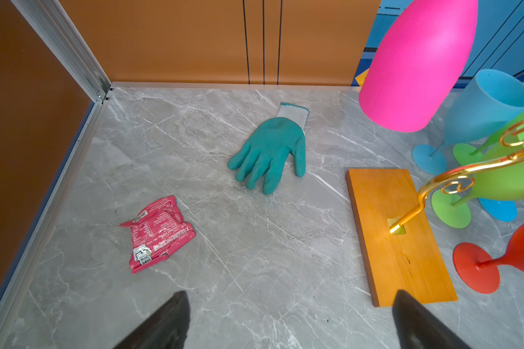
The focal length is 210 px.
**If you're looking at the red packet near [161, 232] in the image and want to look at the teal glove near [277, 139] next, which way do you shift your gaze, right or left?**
right

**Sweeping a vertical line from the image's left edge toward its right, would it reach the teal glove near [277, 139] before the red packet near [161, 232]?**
no

